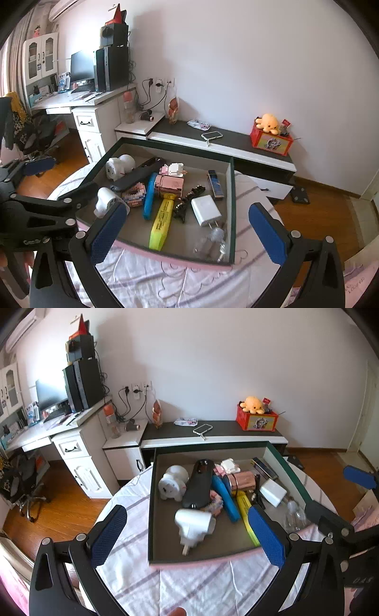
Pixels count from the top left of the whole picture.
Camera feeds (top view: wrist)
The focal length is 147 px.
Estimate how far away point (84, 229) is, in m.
0.190
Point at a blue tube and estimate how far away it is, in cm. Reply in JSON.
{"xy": [148, 196], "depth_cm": 25.4}
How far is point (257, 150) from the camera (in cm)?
102.3
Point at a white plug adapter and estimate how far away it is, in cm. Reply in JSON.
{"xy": [105, 200], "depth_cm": 20.6}
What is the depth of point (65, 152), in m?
1.408
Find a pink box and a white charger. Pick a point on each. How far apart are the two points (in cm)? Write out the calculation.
Pink box: at (169, 183), depth ≈ 26.7 cm
White charger: at (206, 209), depth ≈ 24.6 cm
Gap across the image ≈ 7.8 cm
Depth gap = 26.7 - 24.6 = 2.1 cm
Distance = sqrt(gap across the image^2 + depth gap^2) = sqrt(7.8^2 + 2.1^2) = 8.1 cm
